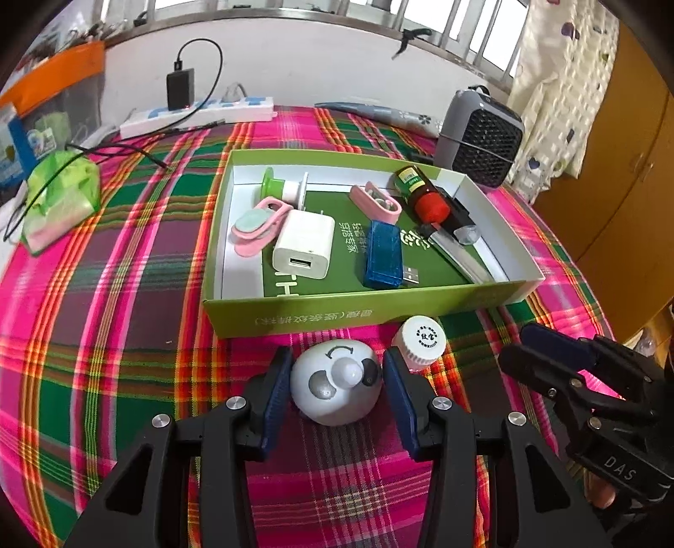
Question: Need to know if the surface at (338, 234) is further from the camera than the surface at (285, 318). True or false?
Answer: True.

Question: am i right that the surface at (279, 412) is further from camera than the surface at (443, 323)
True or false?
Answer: False.

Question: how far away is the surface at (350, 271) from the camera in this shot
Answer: The surface at (350, 271) sits about 16.7 cm away.

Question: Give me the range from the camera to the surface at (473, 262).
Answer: 18.8 cm or so.

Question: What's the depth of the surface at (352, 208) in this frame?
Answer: Close to 21.0 cm.

